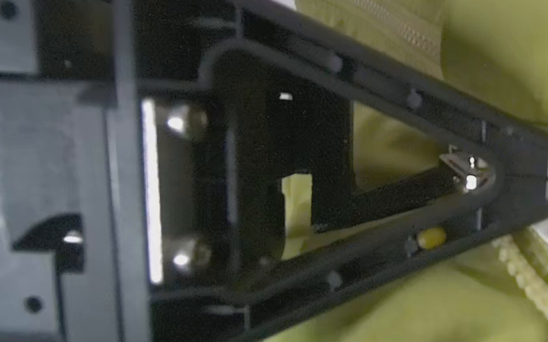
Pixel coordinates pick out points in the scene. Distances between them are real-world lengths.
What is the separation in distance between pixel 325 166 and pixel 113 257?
0.207 ft

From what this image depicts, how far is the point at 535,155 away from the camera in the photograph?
7.9 centimetres

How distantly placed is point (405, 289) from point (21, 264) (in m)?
0.07

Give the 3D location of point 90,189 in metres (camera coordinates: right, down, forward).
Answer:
(-0.027, 0.003, 0.088)

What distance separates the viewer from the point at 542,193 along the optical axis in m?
0.08

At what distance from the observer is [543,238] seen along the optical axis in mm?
81

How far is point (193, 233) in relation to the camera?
90 mm

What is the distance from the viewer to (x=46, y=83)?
0.299ft

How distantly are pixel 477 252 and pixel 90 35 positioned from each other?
8.5cm

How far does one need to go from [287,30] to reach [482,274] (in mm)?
62

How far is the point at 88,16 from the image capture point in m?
0.10

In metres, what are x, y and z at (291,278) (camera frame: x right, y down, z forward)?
(0.004, 0.019, 0.088)

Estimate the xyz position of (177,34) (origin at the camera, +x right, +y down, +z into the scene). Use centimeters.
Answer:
(-1.4, -2.1, 8.3)

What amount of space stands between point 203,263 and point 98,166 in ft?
0.07

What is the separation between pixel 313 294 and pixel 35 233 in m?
0.05

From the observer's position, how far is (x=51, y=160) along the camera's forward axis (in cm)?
9.0

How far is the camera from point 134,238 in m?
0.09

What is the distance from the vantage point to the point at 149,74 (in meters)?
0.08
